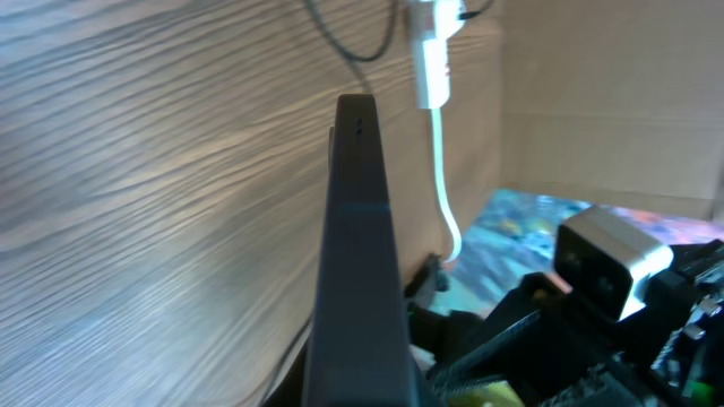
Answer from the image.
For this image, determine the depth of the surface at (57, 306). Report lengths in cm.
Around 23.8 cm.
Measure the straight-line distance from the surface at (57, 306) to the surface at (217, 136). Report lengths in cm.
Around 16.3 cm.
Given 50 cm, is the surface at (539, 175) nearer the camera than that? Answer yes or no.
No.
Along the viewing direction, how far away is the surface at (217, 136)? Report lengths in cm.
Around 30.9 cm.
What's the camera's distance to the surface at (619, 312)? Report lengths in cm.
Around 17.3 cm.
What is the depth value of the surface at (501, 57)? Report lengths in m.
Around 0.839 m.
